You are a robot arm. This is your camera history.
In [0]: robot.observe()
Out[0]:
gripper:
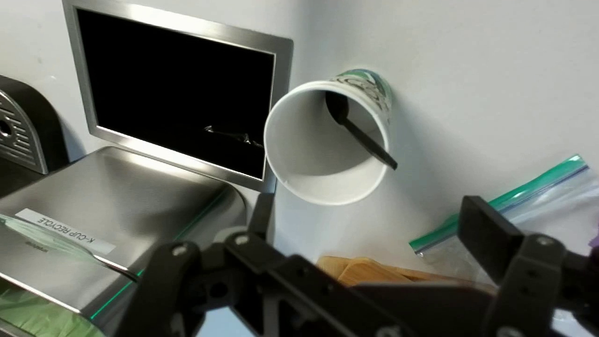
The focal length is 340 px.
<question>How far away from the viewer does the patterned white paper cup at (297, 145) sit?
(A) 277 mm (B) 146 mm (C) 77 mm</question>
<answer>A</answer>
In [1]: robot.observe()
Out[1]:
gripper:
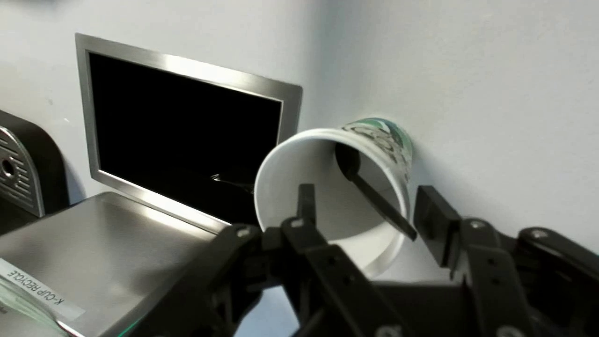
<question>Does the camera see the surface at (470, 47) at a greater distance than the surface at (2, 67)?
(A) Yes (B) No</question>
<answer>B</answer>
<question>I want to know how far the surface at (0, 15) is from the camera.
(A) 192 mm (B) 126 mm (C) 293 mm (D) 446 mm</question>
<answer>D</answer>
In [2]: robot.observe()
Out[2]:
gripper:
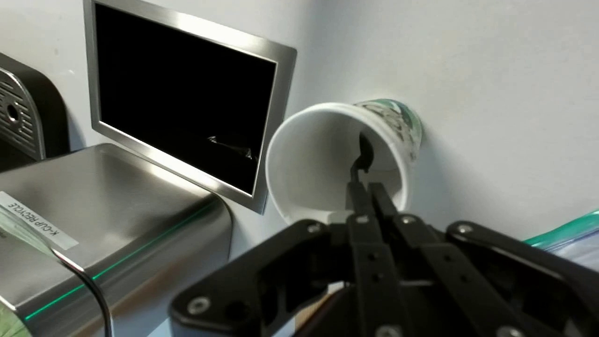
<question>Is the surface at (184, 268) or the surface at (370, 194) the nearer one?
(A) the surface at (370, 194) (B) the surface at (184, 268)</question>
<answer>A</answer>
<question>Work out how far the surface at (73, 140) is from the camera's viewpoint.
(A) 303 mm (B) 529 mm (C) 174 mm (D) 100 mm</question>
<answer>B</answer>
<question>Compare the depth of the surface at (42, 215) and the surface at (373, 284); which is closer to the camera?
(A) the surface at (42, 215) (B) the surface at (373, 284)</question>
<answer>B</answer>
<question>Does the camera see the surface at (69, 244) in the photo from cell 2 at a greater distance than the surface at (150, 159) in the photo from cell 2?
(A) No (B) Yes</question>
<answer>A</answer>
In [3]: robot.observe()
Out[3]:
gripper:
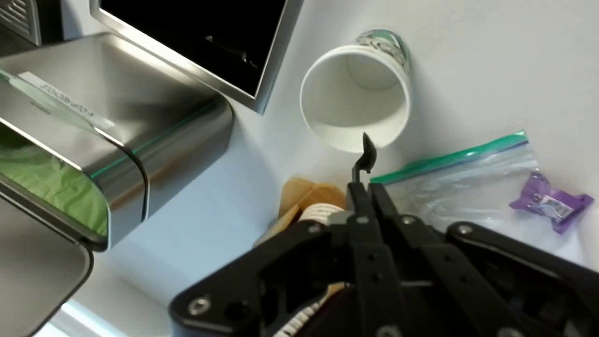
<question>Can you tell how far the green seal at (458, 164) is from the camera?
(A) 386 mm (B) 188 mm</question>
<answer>A</answer>
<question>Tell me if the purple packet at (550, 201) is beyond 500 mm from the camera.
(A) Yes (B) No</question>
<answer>B</answer>
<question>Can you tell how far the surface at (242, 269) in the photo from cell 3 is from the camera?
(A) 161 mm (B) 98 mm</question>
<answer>B</answer>
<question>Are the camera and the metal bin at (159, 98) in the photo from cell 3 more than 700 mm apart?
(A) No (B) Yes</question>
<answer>A</answer>
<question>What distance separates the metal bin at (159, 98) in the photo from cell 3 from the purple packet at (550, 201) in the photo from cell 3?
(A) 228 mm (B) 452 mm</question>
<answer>B</answer>
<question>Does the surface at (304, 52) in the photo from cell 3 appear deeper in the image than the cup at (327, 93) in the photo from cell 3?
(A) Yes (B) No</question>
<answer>A</answer>
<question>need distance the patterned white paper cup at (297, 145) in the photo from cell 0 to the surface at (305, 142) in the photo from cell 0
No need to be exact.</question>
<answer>14 mm.</answer>
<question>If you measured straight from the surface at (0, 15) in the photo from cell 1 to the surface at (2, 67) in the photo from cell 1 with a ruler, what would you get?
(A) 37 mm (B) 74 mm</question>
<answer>B</answer>
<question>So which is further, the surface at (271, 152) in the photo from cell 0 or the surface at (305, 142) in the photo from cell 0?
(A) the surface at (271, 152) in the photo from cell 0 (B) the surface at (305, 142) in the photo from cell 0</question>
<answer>B</answer>
